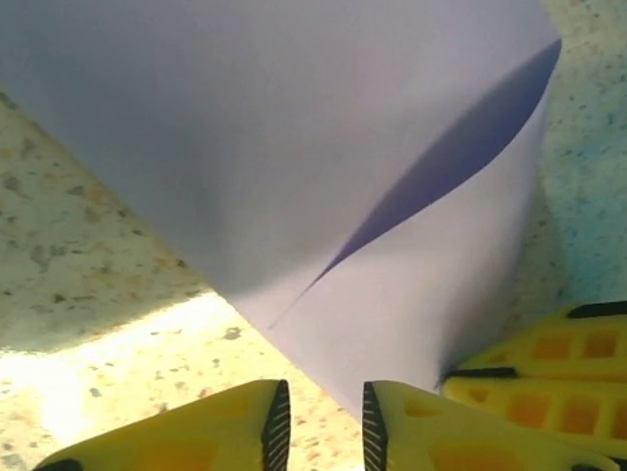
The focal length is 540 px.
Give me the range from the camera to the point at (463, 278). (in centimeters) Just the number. 14.3
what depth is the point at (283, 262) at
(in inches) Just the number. 4.8
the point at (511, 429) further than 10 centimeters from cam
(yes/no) No.
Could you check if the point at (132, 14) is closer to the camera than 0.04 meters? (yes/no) No.
